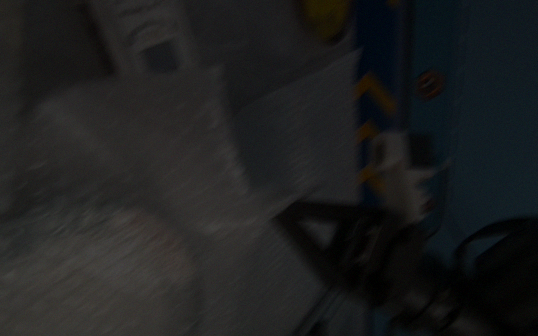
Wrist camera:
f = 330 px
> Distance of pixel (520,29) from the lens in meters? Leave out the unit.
0.455
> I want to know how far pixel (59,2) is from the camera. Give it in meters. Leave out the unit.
0.197
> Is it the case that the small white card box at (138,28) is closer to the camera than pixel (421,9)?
Yep
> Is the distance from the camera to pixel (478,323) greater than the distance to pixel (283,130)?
Nope
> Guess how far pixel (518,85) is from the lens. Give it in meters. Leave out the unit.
0.473
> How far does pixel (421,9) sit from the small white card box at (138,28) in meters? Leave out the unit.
0.462
